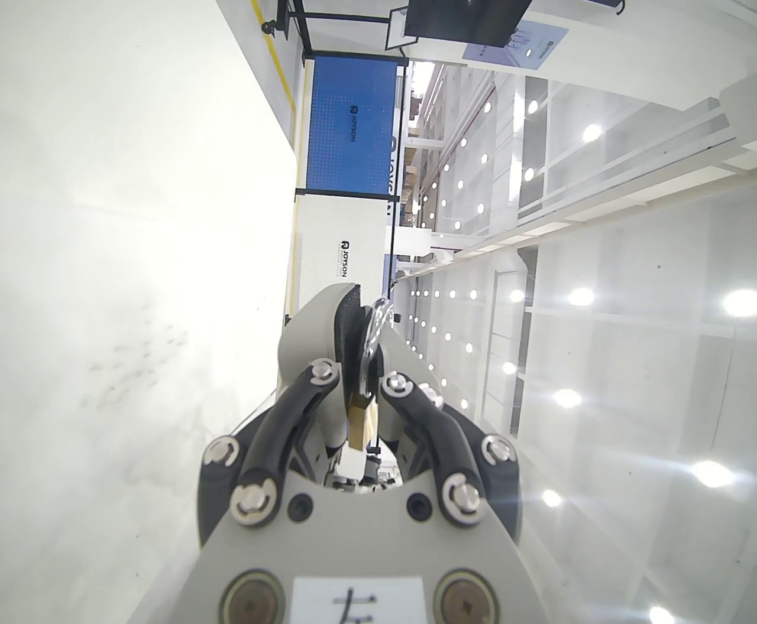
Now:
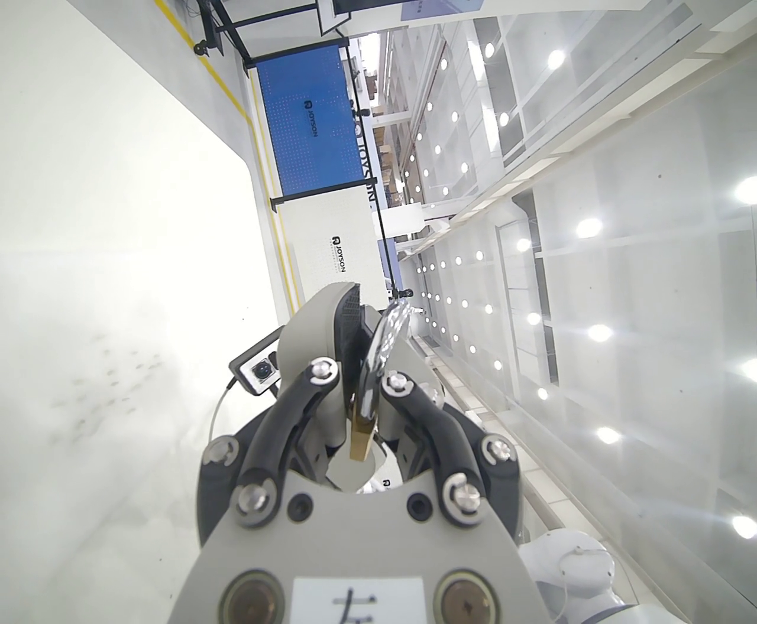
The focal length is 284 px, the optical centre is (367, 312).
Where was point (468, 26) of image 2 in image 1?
[519, 80]
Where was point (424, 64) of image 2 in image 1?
[469, 102]
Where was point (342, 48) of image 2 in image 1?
[400, 67]
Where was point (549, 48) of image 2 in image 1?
[588, 120]
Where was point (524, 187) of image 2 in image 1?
[531, 242]
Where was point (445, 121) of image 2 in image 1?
[474, 160]
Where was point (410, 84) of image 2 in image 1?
[451, 116]
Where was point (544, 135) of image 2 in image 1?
[563, 200]
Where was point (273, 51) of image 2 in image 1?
[335, 50]
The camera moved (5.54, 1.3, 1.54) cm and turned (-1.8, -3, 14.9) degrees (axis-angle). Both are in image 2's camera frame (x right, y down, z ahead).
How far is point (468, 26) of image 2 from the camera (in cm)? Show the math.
Match in image 1: (519, 80)
Lens distortion: too large to triangulate
Estimated depth ≈ 386.3 cm
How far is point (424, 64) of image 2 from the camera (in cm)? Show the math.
Match in image 1: (469, 102)
Lens distortion: too large to triangulate
Estimated depth ≈ 478.8 cm
